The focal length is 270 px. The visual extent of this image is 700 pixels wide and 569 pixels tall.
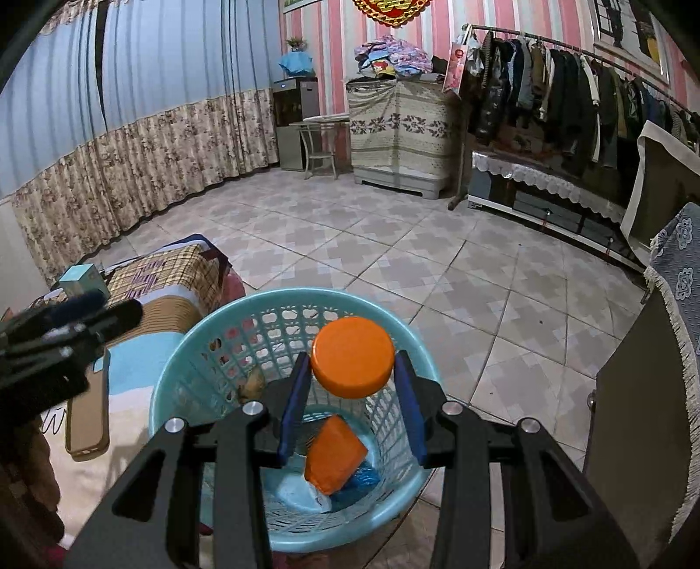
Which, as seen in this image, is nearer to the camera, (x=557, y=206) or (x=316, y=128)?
(x=557, y=206)

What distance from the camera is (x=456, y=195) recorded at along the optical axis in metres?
1.805

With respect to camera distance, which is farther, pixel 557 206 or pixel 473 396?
pixel 557 206

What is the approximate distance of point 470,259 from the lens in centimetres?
121.9

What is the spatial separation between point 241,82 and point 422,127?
194.9 centimetres

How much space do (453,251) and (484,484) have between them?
4.405 ft

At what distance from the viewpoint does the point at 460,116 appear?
60.54 inches

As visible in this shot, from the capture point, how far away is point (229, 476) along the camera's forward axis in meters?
0.047

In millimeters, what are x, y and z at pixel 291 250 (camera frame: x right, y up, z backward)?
(-301, 187, -1334)

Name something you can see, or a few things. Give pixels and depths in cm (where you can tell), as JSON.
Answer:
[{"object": "light blue plastic basket", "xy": [175, 385], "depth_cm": 20.2}, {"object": "brown phone case", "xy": [87, 420]}, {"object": "round orange lid", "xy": [352, 356], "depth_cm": 11.9}, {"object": "dark cabinet", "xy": [634, 416]}, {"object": "orange packet", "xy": [334, 455]}]

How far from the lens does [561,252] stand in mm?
1275

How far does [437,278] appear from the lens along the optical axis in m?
1.113

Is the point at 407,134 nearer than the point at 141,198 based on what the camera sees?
Yes

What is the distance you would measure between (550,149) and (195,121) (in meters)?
3.022

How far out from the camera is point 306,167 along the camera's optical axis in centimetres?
254.1

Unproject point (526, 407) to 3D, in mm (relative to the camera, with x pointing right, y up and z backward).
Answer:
(523, -359, -624)

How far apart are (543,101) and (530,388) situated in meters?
1.463

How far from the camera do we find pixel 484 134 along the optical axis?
1262 millimetres
